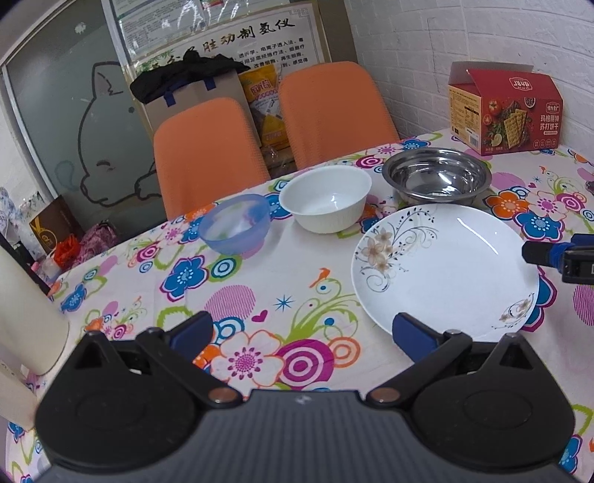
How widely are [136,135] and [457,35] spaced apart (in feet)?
4.695

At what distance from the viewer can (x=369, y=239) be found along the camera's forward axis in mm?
276

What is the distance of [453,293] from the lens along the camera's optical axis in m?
0.229

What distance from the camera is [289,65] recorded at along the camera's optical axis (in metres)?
1.113

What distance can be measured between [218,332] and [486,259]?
285 millimetres

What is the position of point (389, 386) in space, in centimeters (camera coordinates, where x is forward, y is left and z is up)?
(6.4, -2.2, -3.7)

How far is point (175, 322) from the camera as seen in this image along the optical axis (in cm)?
28.7

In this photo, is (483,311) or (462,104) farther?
(462,104)

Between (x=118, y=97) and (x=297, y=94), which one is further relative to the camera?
(x=118, y=97)

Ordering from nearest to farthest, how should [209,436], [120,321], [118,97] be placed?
[209,436], [120,321], [118,97]

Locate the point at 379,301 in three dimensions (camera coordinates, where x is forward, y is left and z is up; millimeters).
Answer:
(237, -64, -49)

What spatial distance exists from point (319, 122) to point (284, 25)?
2.104 feet

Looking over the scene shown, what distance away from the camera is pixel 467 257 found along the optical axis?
0.252 m

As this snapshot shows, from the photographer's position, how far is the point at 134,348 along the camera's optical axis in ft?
0.251

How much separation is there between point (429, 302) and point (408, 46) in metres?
0.941

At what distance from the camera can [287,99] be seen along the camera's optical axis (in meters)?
0.808

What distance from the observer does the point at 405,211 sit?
0.289m

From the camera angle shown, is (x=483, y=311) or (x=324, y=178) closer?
(x=483, y=311)

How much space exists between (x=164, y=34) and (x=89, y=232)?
114.0 centimetres

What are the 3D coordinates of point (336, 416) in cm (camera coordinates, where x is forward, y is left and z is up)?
(5.2, -0.6, -3.7)

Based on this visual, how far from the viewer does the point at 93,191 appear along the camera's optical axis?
1216 millimetres

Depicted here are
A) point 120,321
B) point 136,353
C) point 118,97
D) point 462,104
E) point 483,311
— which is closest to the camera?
point 136,353

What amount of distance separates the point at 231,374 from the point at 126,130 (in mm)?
1418
